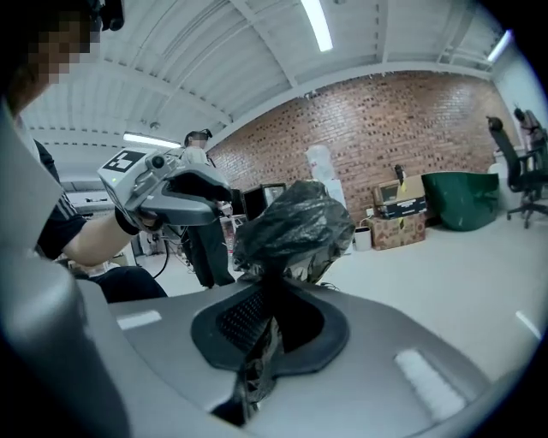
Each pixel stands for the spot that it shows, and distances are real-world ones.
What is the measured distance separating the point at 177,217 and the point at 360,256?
1.526 m

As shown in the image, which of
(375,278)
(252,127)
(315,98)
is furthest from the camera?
(252,127)

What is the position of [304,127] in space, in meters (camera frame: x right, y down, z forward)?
(0.454, -1.340, 1.721)

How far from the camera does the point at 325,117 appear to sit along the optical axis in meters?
1.566

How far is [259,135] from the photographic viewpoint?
6.718 feet

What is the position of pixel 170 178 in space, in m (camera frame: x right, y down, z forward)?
(-0.144, -0.051, 0.148)

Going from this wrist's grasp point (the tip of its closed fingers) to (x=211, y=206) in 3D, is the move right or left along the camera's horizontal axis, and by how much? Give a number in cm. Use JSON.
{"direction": "left", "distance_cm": 5.4}

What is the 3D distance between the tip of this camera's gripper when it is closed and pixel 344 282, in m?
1.030

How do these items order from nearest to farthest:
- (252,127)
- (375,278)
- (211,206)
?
(211,206), (375,278), (252,127)

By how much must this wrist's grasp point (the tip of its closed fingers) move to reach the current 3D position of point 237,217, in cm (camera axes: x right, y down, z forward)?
(-58.1, -0.7, 190.1)

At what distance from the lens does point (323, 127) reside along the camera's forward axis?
161.1cm

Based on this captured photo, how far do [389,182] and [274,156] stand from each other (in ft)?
5.344

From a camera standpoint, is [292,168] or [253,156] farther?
[253,156]

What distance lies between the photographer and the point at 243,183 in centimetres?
229.3

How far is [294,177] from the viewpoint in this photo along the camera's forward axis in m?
1.890

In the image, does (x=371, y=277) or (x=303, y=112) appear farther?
(x=303, y=112)

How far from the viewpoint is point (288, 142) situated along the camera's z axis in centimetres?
185.9

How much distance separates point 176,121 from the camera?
176.5cm

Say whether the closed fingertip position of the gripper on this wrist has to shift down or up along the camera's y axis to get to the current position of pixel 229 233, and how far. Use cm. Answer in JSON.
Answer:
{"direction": "down", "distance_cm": 23.9}

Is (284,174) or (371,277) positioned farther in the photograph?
(284,174)

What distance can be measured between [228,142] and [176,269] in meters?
2.635

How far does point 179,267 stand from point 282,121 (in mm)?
3206

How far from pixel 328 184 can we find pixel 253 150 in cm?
148.0

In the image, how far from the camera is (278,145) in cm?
192.7

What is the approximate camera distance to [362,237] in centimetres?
125.7

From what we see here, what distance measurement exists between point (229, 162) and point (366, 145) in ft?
7.771

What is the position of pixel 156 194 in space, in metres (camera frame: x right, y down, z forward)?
(-0.145, -0.025, 0.125)
